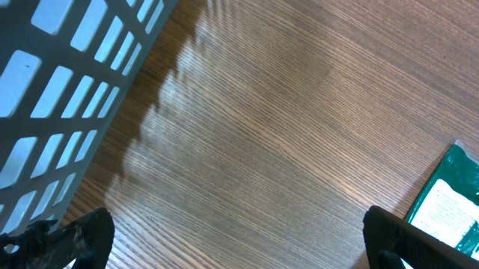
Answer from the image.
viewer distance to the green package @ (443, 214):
236mm
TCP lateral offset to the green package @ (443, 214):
right by 200mm
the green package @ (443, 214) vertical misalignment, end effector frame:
down by 101mm
